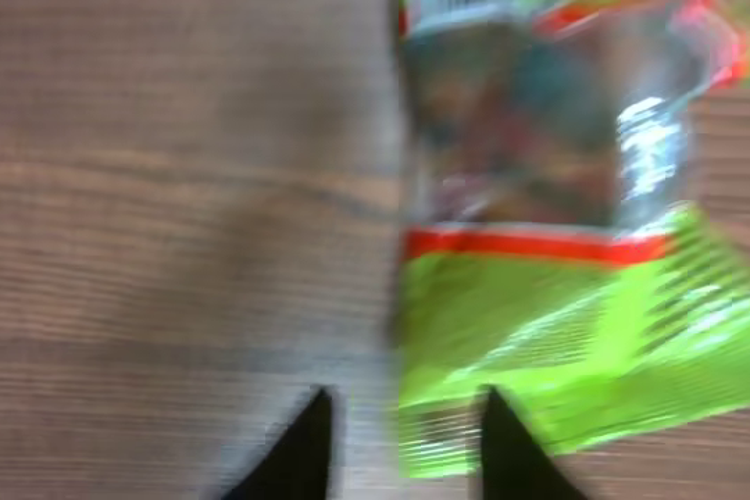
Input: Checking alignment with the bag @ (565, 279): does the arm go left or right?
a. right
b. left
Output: a
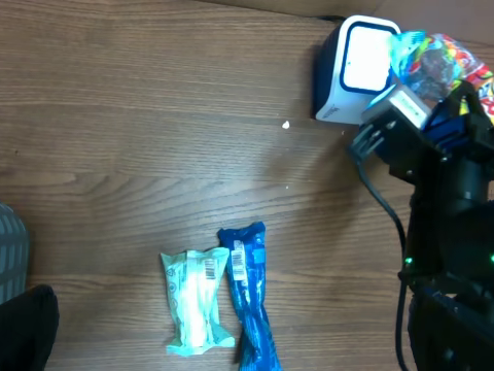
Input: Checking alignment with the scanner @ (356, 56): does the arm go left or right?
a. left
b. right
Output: b
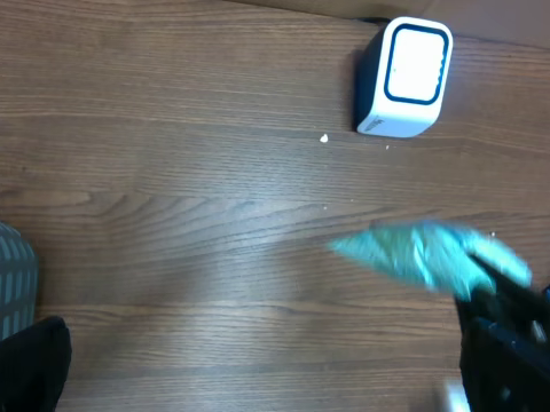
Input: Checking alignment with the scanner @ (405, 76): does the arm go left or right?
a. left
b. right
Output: b
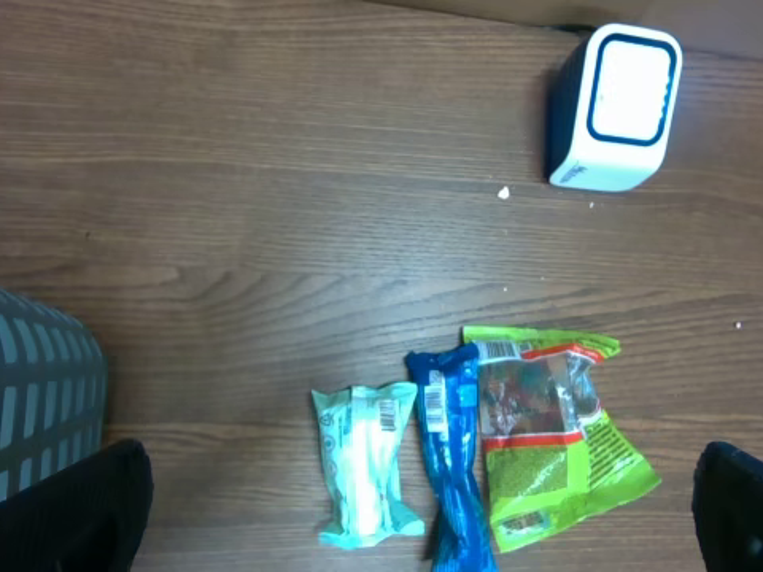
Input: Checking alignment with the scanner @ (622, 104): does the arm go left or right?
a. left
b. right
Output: b
